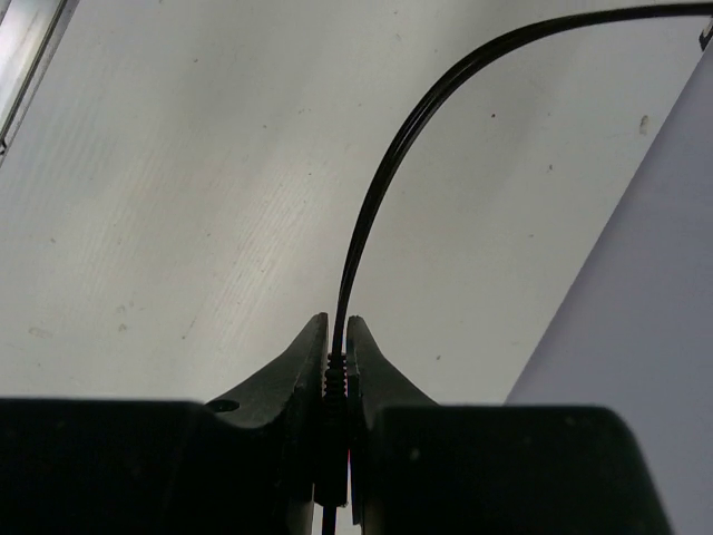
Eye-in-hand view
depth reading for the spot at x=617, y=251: 0.674 meters
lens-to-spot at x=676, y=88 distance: 0.664 meters
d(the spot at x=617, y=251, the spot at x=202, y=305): 0.622 meters
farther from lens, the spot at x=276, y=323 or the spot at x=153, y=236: the spot at x=276, y=323
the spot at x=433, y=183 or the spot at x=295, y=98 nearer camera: the spot at x=295, y=98
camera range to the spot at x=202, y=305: 0.363 meters
